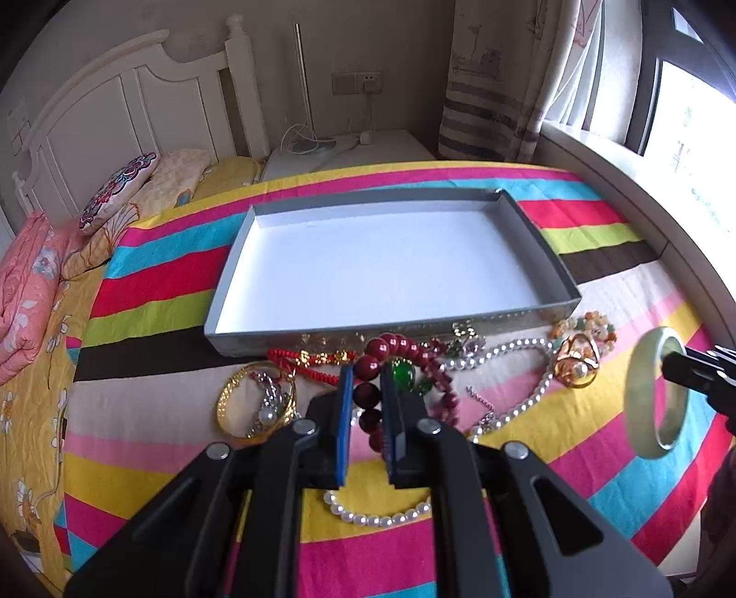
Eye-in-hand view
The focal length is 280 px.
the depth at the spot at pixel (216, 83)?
64.0cm

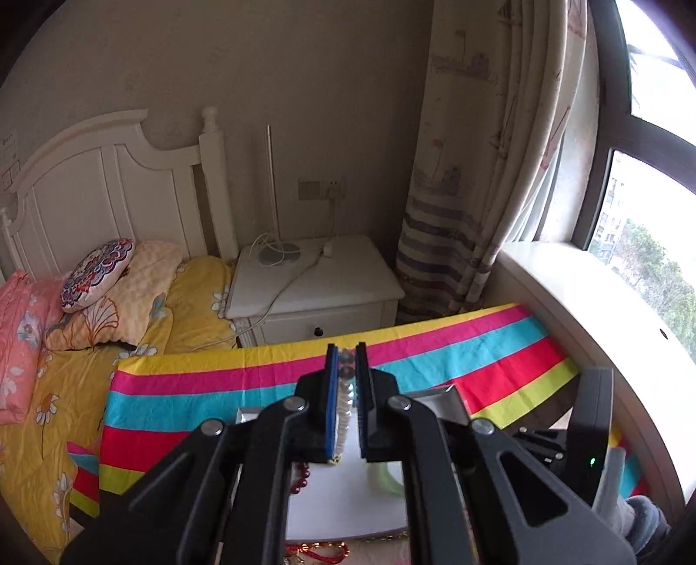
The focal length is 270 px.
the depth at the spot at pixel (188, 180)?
77.0cm

